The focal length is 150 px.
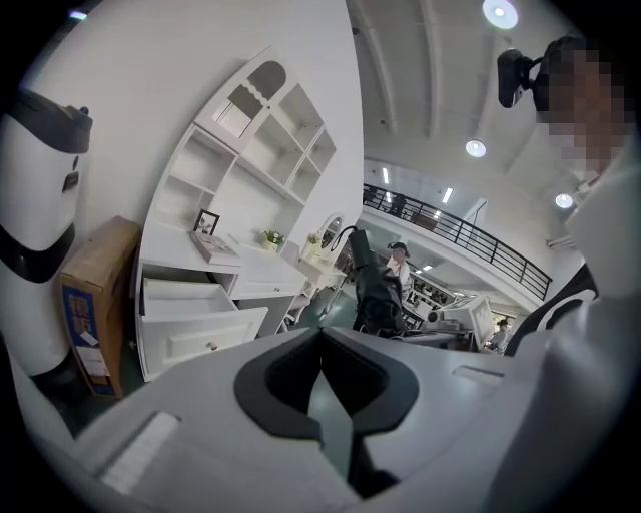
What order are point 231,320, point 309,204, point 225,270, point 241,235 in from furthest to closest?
point 309,204 → point 241,235 → point 225,270 → point 231,320

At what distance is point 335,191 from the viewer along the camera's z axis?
2.05 m

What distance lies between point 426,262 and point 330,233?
14.219ft

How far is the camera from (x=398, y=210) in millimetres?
4802

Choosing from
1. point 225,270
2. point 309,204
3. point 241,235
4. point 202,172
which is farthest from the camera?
point 309,204

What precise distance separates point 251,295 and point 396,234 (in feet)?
15.70

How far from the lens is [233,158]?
2.265ft

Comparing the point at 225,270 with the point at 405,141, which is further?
the point at 405,141

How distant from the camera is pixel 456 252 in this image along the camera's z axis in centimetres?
368.3

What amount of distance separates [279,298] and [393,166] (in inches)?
235.68

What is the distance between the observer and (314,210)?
1888 millimetres

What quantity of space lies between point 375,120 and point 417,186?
2828 millimetres

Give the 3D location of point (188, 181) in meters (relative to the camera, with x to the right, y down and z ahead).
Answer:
(-0.653, -0.362, 0.562)

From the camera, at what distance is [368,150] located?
4.83 metres

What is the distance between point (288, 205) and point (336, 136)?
106.3 centimetres

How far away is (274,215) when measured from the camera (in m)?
1.40

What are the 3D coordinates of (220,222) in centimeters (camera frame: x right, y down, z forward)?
(-75.9, -24.2, 101.4)

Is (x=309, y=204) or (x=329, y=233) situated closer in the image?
(x=309, y=204)

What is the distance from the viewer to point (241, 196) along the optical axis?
1.06 meters

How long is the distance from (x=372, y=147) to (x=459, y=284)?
5.83 meters

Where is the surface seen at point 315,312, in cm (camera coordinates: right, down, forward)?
(-8.6, 103.5, 261.5)

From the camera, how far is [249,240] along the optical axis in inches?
51.21

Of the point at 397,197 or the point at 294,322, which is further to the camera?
the point at 397,197
